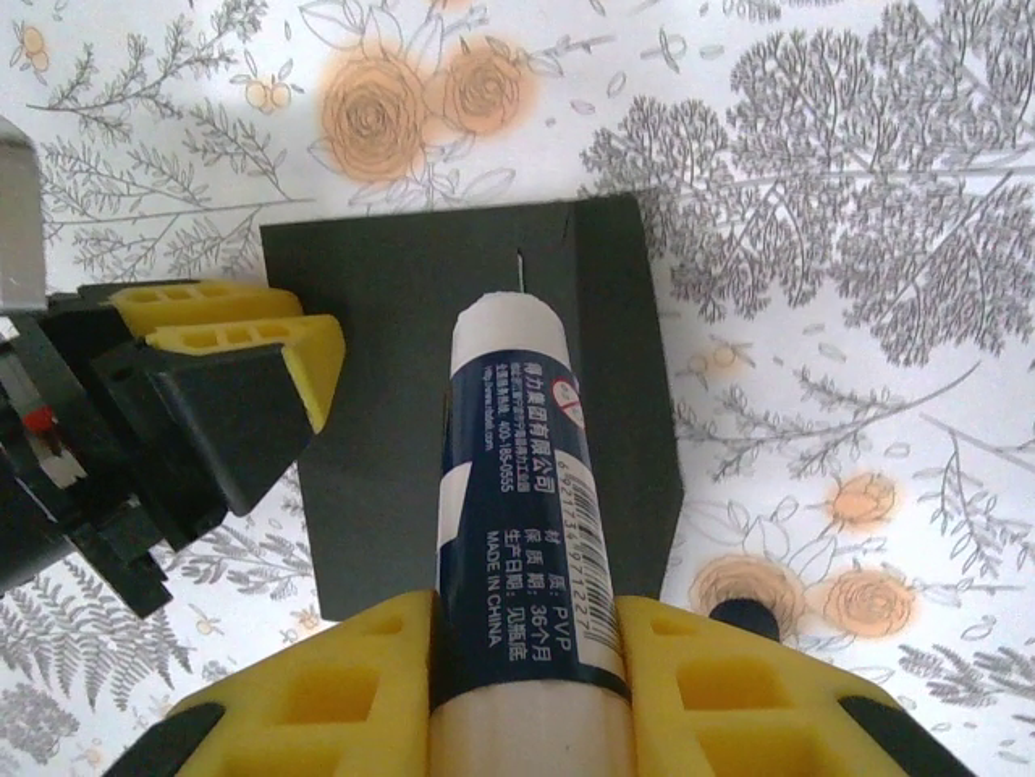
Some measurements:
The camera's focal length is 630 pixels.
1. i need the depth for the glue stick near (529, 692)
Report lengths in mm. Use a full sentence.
The glue stick near (529, 692) has a depth from the camera of 69 millimetres.
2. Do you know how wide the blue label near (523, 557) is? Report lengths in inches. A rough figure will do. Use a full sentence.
A grasp on the blue label near (523, 557) requires a jaw opening of about 1 inch.
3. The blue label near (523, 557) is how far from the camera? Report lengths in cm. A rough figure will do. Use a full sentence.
The blue label near (523, 557) lies at roughly 8 centimetres from the camera.
